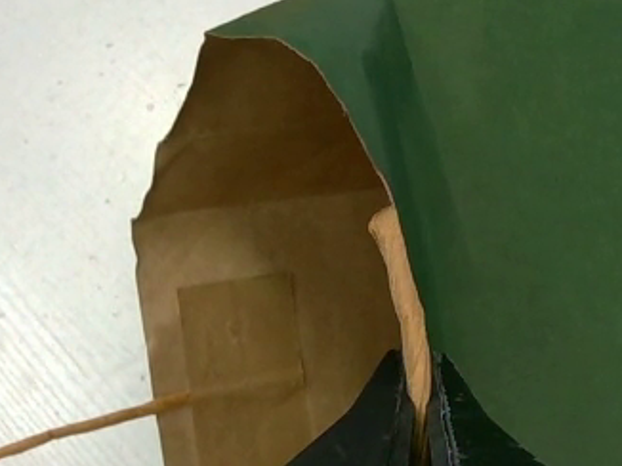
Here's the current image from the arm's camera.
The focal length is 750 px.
* **estimated depth of pixel [304, 428]:** 11 in
* **depth to pixel [21, 277]:** 15 in
* **range to pixel [98, 430]:** 14 in
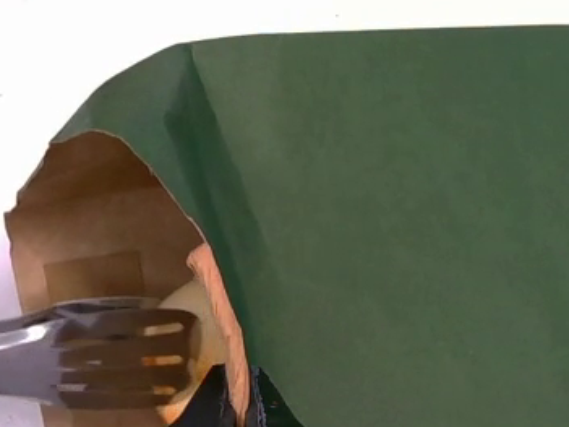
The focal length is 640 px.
* **estimated depth of pixel [501, 202]:** 9 in
* **depth to pixel [470, 346]:** 8 in
* **range to pixel [39, 364]:** 8 in
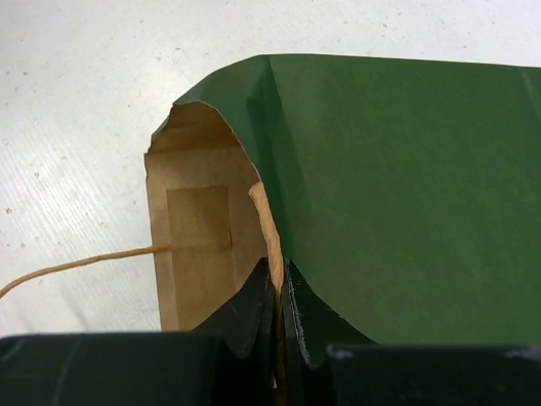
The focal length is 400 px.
* **estimated depth of pixel [153, 272]:** 13 in
* **depth to pixel [325, 212]:** 7 in
* **range to pixel [316, 117]:** 7 in
